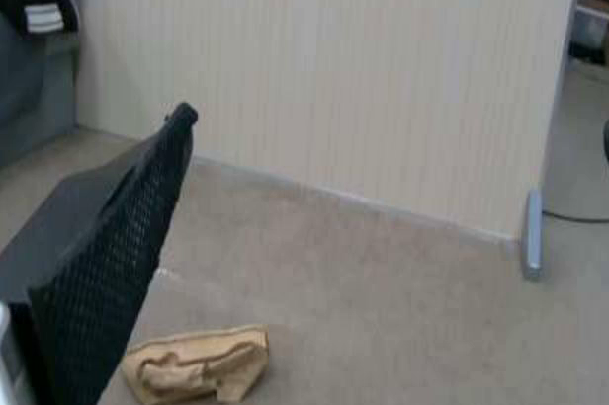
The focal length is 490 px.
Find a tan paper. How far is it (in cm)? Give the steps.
Position in the image: (196, 365)
Edges: (123, 378), (269, 361)
Size in the image = √((269 - 123)² + (378 - 361)²) = 147 px
True size ≈ 18.9 cm
Distance = focal length × true size / size in the image = 490 × 18.9 / 147 = 63.0 cm
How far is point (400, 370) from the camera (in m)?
0.759
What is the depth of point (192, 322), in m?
0.775
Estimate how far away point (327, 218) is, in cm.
111.9
